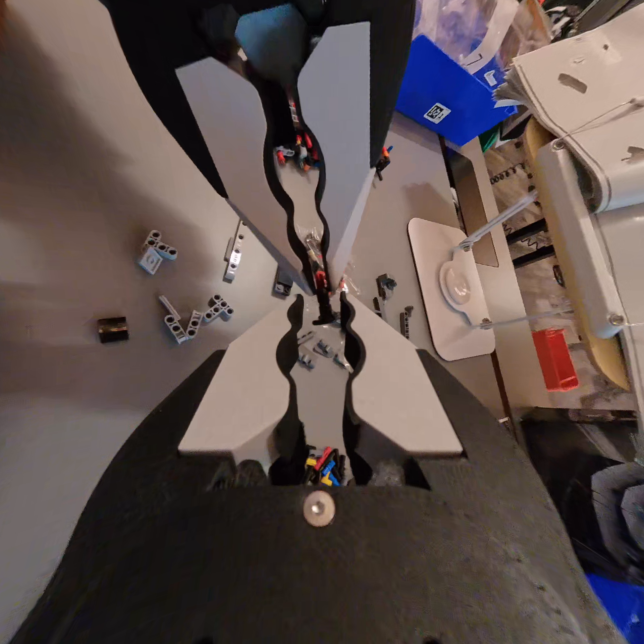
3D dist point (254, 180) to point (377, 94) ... 2 inches
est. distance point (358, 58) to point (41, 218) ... 9 inches
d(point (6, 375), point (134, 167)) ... 7 inches
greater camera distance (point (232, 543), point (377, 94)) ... Point (377, 94)
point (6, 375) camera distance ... 6 inches
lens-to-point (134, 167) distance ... 9 inches
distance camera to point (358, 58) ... 3 inches
